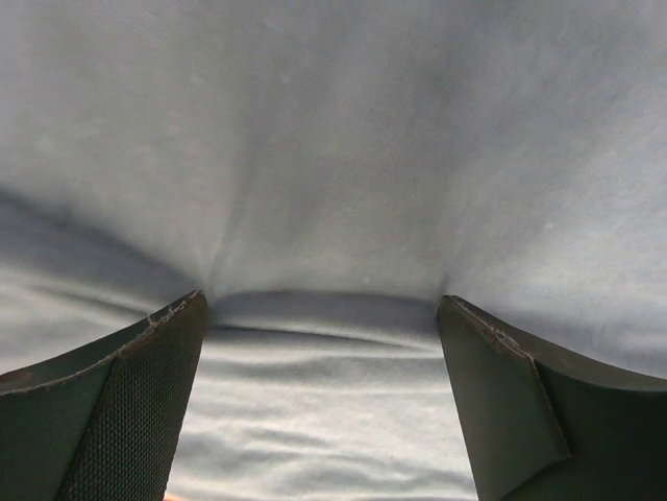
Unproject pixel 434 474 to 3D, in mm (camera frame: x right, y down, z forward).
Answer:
(57, 127, 233)

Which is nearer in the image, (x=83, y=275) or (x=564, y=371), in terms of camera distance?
(x=564, y=371)

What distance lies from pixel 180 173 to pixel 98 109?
0.093 feet

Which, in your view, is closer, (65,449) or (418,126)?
(65,449)

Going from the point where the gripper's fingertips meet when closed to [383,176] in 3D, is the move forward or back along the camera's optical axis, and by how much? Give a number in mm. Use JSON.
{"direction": "back", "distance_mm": 20}

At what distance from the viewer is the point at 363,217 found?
0.451 feet

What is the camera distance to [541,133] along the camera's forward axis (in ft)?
0.39

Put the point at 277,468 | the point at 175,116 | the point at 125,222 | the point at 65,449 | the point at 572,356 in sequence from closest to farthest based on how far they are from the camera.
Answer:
the point at 65,449 → the point at 572,356 → the point at 175,116 → the point at 125,222 → the point at 277,468

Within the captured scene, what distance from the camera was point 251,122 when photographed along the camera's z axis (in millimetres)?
120

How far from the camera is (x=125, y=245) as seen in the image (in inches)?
5.76

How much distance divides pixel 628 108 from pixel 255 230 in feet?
0.39

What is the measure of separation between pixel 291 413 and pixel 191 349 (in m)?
0.09

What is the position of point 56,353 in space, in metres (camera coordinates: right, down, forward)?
(-0.125, 0.045, 0.182)

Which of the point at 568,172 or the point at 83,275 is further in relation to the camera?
the point at 83,275

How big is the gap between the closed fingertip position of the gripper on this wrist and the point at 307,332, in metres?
0.03

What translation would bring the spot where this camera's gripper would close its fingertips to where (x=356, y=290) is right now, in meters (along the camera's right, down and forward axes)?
(0.012, -0.004, 0.007)

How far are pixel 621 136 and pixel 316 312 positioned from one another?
0.384 ft

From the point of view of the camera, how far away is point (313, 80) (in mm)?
112

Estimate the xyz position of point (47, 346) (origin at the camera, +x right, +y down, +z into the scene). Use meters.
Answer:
(-0.127, 0.041, 0.179)

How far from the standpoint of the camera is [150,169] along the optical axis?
5.07 inches

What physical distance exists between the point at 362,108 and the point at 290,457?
193 millimetres

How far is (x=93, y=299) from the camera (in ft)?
0.53

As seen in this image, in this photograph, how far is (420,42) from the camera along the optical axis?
0.11 meters

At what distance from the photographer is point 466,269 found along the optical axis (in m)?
0.15

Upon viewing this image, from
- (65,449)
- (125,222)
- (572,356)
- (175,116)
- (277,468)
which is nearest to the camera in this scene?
(65,449)

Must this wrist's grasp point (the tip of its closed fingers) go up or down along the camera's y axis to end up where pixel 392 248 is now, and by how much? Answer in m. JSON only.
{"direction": "up", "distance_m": 0.020}

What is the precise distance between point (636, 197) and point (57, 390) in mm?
161
